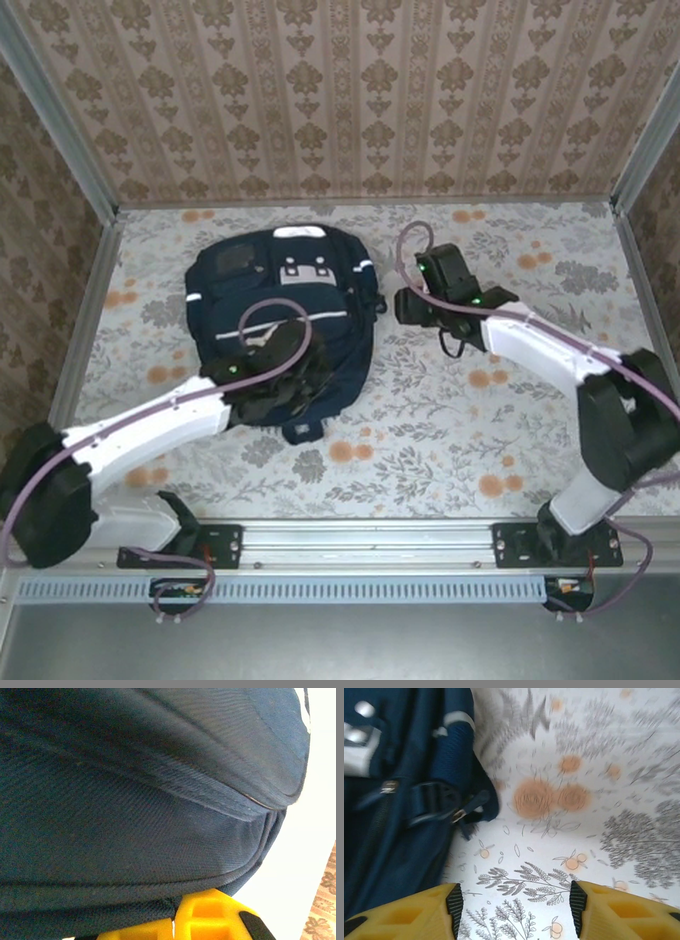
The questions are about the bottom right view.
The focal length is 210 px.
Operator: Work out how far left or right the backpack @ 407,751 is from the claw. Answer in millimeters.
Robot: Left: 95 millimeters.
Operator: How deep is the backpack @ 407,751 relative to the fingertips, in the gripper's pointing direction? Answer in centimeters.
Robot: 11.8 centimeters.
